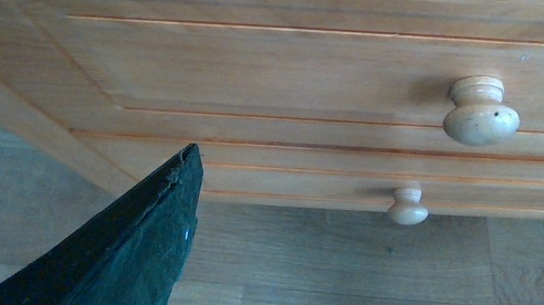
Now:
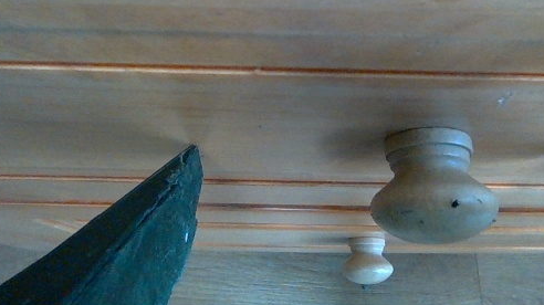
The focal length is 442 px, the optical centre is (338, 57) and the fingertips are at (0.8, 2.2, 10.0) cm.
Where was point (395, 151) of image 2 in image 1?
[458, 89]
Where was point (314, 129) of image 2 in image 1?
[410, 75]
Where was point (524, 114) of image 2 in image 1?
[535, 67]
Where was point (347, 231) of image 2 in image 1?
[396, 179]
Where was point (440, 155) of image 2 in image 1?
[486, 91]
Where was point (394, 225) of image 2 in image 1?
[459, 128]
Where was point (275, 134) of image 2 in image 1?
[386, 78]
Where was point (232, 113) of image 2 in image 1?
[369, 61]
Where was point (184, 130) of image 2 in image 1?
[333, 74]
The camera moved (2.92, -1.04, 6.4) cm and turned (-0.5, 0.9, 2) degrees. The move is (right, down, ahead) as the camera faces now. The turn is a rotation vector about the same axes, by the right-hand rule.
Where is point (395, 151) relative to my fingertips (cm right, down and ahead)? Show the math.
In image 1: (458, 89)
Lens distortion: small
Without the rotation = (458, 89) rotated by (0.5, -0.9, -2) degrees = (451, 81)
Shift in y = 81 - 151 = -70 px
Pixels from centre = 81 - 57 = 24 px
Depth = (focal length * move down - pixels from centre * move ahead) / shift = (442 * (-1.04) - 24 * 6.4) / (-70) = (-459.68 - 153.6) / (-70) = -613.28 / (-70) = 8.8 cm
Right of the camera = (x - centre x) * depth / focal length = (395 - 338) * 8.8 / 442 = 1.1 cm
Down from the camera = (y - centre y) * depth / focal length = (151 - 57) * 8.8 / 442 = 1.9 cm
From the fingertips = (right, down, depth) - fingertips = (1.1, 1.9, 8.8) - (0.8, 2.2, 10.0) = (0.3, -0.3, -1.2) cm
Would the fingertips close on that exact spot? yes
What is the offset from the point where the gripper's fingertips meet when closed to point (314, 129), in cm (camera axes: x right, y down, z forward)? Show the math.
In image 1: (410, 75)
Lens distortion: small
Without the rotation = (410, 75) rotated by (0.5, -0.9, -2) degrees = (403, 69)
Shift in x = 403 - 314 = 89 px
Pixels from centre = 403 - 338 = 65 px
Depth = (focal length * move right - pixels from centre * move ahead) / shift = (442 * 2.92 - 65 * 6.4) / 89 = (1290.64 - 416) / 89 = 874.64 / 89 = 9.8 cm
Right of the camera = (x - centre x) * depth / focal length = (314 - 338) * 9.8 / 442 = -0.5 cm
Down from the camera = (y - centre y) * depth / focal length = (129 - 57) * 9.8 / 442 = 1.6 cm
From the fingertips = (right, down, depth) - fingertips = (-0.5, 1.6, 9.8) - (0.8, 2.2, 10.0) = (-1.3, -0.6, -0.2) cm
Would the fingertips close on that exact spot? yes
